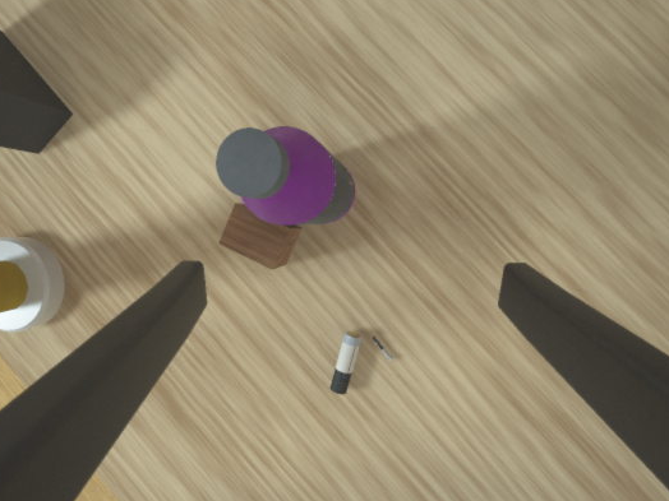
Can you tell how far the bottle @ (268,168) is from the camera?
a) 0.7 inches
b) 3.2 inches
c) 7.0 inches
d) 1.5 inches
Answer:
c
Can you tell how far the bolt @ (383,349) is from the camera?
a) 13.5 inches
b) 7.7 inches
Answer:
a
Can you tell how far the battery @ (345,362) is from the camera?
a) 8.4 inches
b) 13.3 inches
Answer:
b
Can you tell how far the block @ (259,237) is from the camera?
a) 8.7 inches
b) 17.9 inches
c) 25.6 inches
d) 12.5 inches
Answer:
d
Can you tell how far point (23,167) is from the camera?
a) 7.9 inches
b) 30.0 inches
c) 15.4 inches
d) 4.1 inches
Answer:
c
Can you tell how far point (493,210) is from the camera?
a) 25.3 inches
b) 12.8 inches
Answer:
b
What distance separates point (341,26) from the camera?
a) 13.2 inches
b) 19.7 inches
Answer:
a
